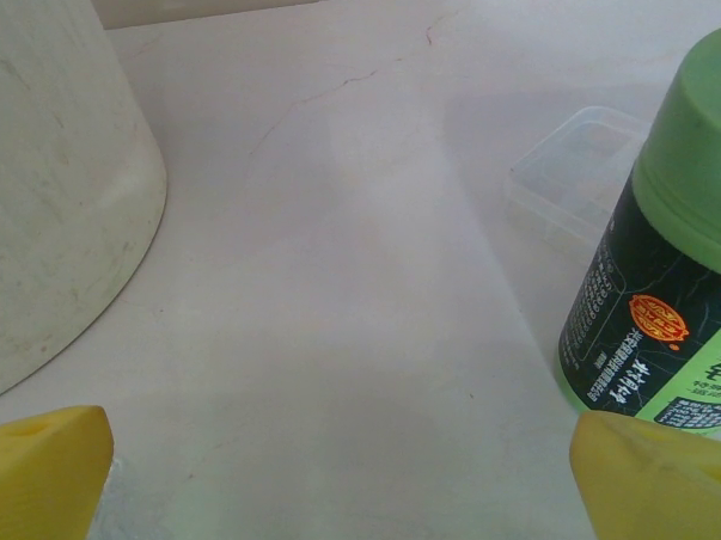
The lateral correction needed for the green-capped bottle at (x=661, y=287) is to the right.
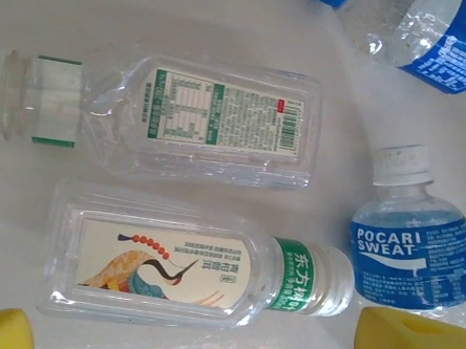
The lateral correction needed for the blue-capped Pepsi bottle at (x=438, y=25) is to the right.
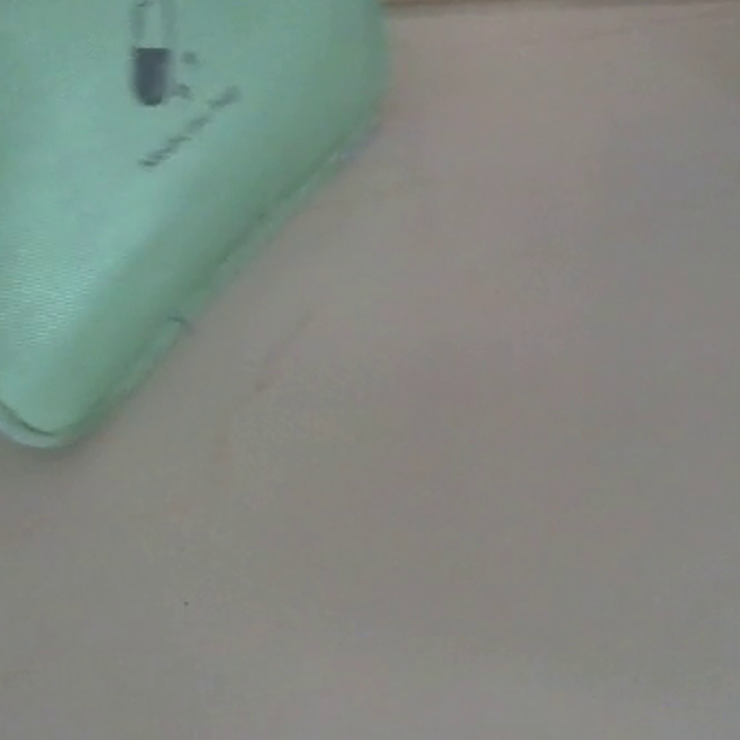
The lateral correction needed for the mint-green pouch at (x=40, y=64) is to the left.
